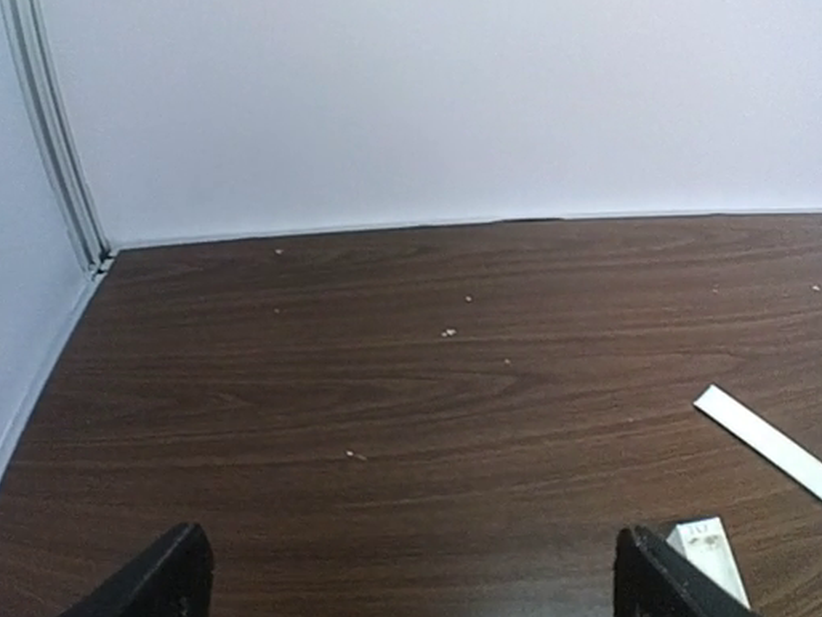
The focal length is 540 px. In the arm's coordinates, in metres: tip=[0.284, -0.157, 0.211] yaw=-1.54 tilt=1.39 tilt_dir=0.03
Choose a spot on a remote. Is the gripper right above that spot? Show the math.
Remote: pixel (774, 447)
Spot straight below the gripper: below the image
Error right in the image ≈ 0.264 m
Error up in the image ≈ 0.150 m
Image right, in the arm's axes = (cos(yaw), sin(yaw)) = (cos(-1.54), sin(-1.54)) = (0.031, -1.000)
Image up, in the arm's axes = (-sin(yaw), cos(yaw)) = (1.000, 0.031)
Move = error right × image right + error up × image up = 0.264 × (0.031, -1.000) + 0.150 × (1.000, 0.031) = (0.158, -0.259) m
New position = tip + move = (0.284, -0.157) + (0.158, -0.259) = (0.442, -0.416) m
Length of the move = √(0.158² + (-0.259)²) = 0.303 m
Lined up (within 0.02 m)? 0.303 ≥ 0.02, so no
